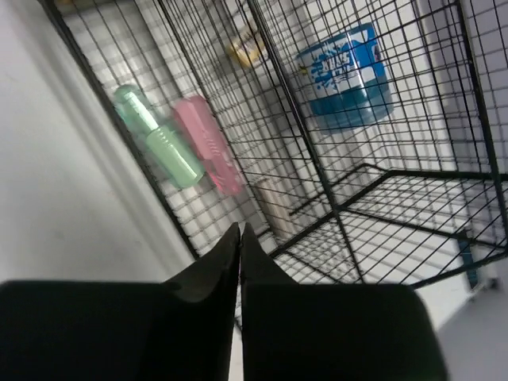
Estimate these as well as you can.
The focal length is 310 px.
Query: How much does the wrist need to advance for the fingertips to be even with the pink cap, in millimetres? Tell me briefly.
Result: Close to 112 millimeters.
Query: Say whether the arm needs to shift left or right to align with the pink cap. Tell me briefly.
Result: Hmm, left.
